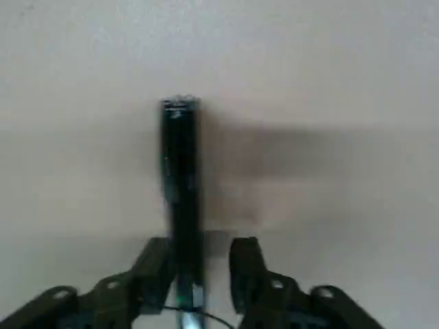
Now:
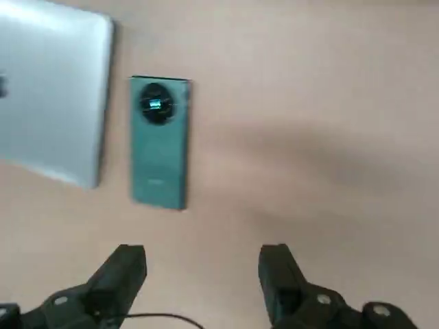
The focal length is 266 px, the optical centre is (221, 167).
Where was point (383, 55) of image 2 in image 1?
out of view
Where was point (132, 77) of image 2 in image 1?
out of view
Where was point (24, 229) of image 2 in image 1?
out of view
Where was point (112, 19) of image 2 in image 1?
out of view
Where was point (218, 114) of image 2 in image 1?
out of view
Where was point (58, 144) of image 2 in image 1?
out of view
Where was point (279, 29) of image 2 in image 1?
out of view
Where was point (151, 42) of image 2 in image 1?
out of view
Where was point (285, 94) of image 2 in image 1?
out of view
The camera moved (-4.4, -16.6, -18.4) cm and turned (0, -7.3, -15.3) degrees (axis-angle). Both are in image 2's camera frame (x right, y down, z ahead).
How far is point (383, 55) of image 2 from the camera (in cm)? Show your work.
Match in image 1: out of view, so can't triangulate
Estimated depth ≈ 25.0 cm
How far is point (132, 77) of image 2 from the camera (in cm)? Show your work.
Match in image 1: out of view, so can't triangulate
Estimated depth ≈ 30.2 cm
